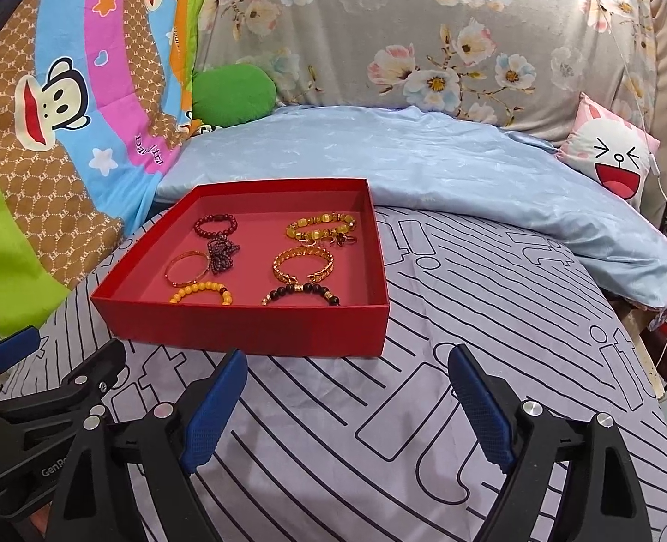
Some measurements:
* **distance from camera to the surface at (x=269, y=224):** 0.357 meters
* **which nearer the surface at (x=230, y=301) vs the surface at (x=477, y=94):** the surface at (x=230, y=301)
* **the surface at (x=114, y=257) distance from viewpoint:** 0.307 meters
